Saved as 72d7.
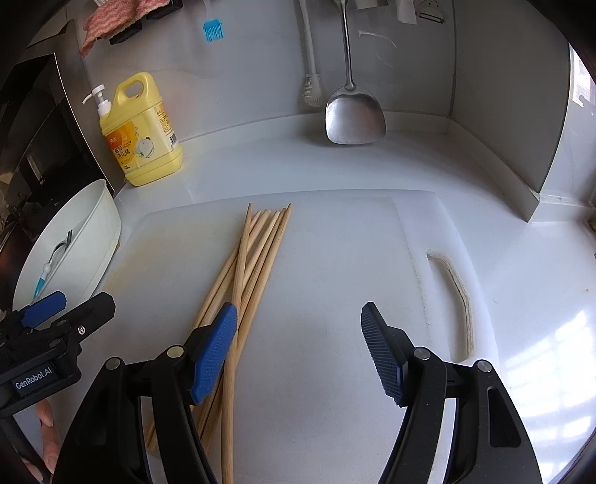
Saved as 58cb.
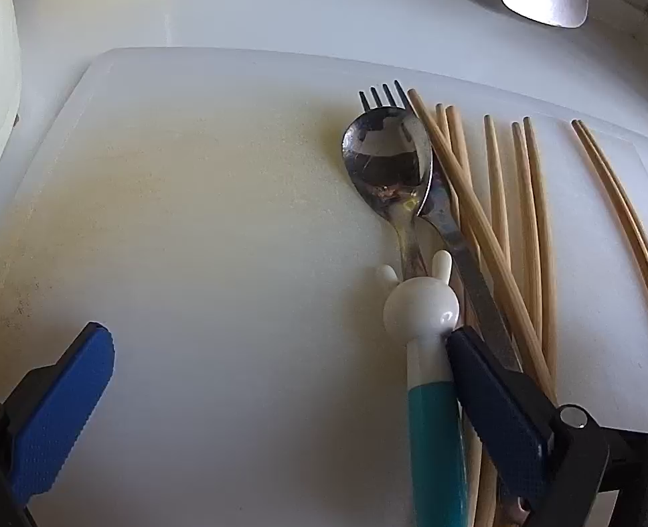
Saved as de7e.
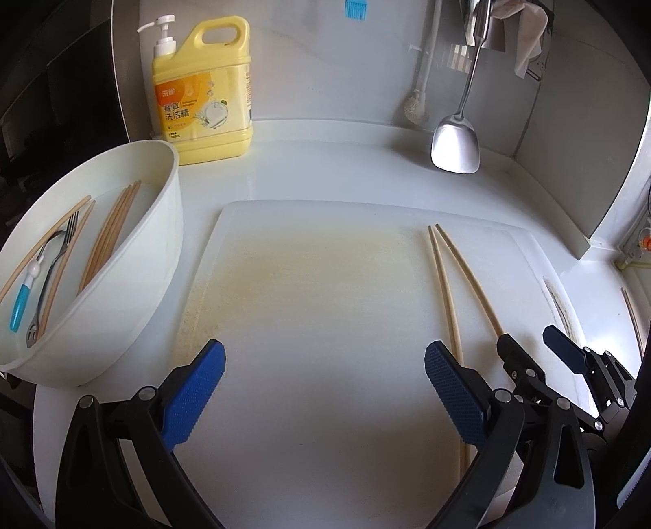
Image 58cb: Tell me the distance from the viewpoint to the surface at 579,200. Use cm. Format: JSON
{"result_cm": 17.0}
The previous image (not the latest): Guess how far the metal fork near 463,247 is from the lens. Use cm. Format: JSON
{"result_cm": 13.5}
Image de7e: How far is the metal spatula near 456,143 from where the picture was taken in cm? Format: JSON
{"result_cm": 31.1}
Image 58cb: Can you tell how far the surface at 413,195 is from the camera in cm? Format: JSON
{"result_cm": 14.1}
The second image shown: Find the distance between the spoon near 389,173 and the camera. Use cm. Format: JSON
{"result_cm": 14.1}
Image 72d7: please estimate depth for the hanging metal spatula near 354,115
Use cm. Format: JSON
{"result_cm": 28.9}
